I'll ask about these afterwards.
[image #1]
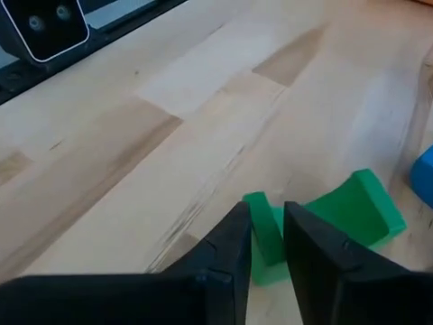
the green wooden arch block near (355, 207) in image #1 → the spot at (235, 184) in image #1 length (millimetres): 61
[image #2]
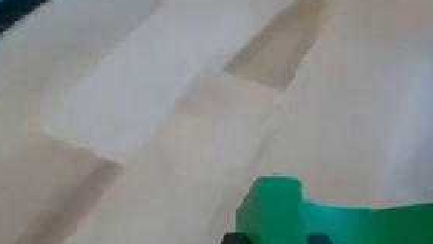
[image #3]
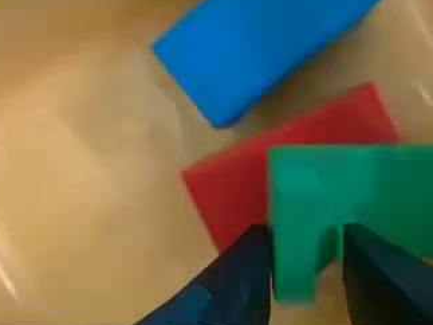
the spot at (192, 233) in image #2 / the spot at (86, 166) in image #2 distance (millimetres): 49
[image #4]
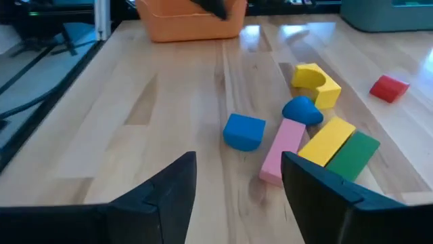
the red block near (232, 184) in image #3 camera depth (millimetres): 125
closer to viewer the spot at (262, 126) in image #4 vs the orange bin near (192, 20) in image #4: spot at (262, 126) in image #4
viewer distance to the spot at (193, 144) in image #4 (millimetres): 236
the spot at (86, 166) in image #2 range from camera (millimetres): 187
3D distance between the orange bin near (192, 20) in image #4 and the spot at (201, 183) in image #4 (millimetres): 298
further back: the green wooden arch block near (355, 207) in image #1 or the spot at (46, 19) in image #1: spot at (46, 19) in image #1
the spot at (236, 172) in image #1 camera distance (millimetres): 158
